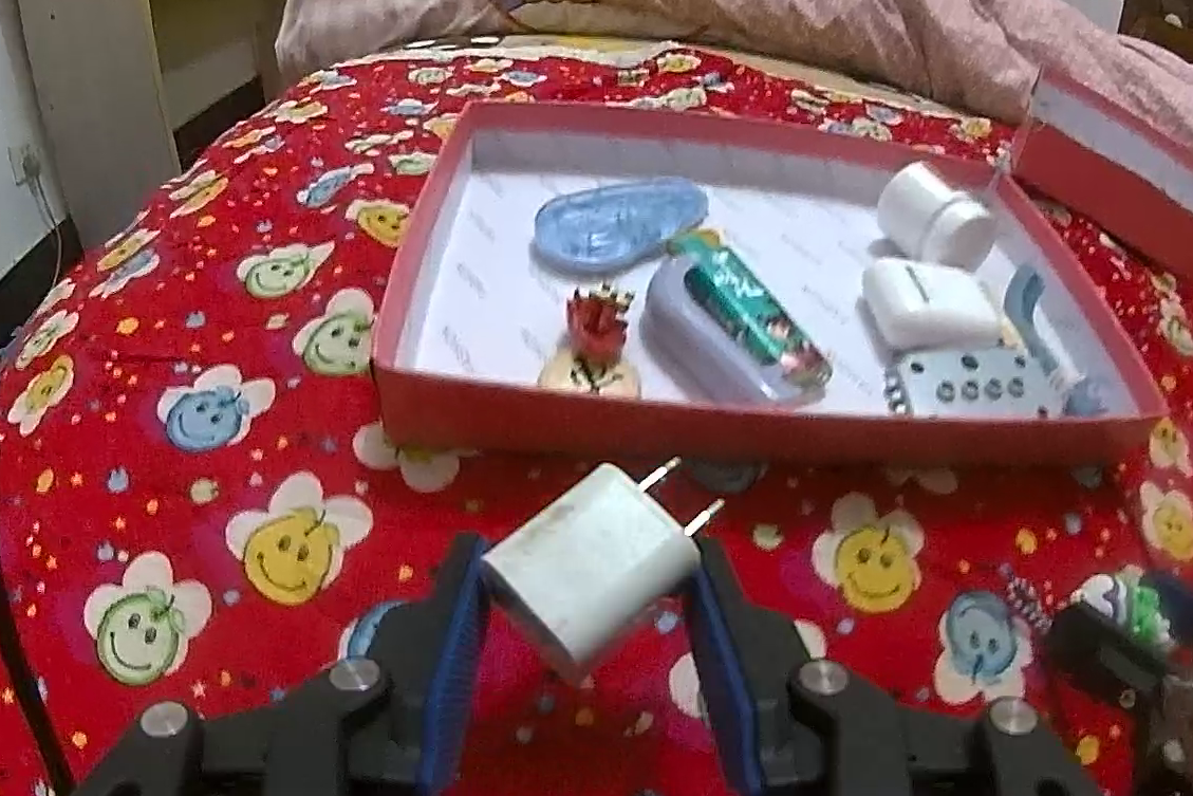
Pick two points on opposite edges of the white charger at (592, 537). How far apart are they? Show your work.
Real size ≈ 2.4 cm
Edge pixels: (555, 499), (654, 601)
Apparent size = sqrt((654 - 555)^2 + (601 - 499)^2) = 142 px
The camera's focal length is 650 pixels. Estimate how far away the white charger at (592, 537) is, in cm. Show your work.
Depth = focal length * real size / apparent size = 650 * 2.4 / 142 = 11.0 cm
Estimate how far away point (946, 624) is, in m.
0.152
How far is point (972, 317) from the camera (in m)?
0.210
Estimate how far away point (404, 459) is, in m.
0.182
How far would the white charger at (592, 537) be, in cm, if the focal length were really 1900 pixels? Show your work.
Depth = focal length * real size / apparent size = 1900 * 2.4 / 142 = 32.1 cm
